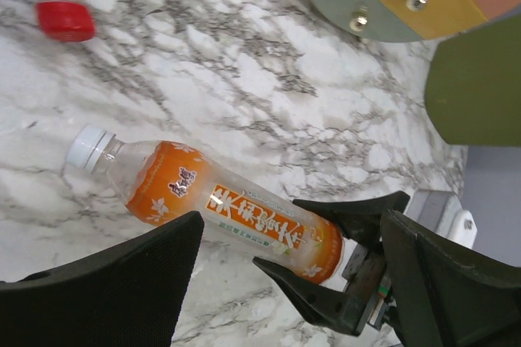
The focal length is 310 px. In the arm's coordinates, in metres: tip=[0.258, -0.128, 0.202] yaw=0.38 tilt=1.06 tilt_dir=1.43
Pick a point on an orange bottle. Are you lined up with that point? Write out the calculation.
Orange bottle: at (169, 182)
Spot straight below the gripper: (207, 201)
Gap right in the image ≈ -0.023 m
Gap up in the image ≈ 0.013 m
Image right, in the arm's axes = (cos(yaw), sin(yaw)) = (cos(0.38), sin(0.38)) = (0.929, 0.371)
Image up, in the arm's axes = (-sin(yaw), cos(yaw)) = (-0.371, 0.929)
Move = gap right × image right + gap up × image up = -0.023 × (0.929, 0.371) + 0.013 × (-0.371, 0.929) = (-0.026, 0.004) m
New position = tip + move = (0.258, -0.128) + (-0.026, 0.004) = (0.232, -0.124) m
Length of the move = √((-0.026)² + 0.004²) = 0.026 m
Lined up (within 0.02 m)? 0.026 ≥ 0.02, so no
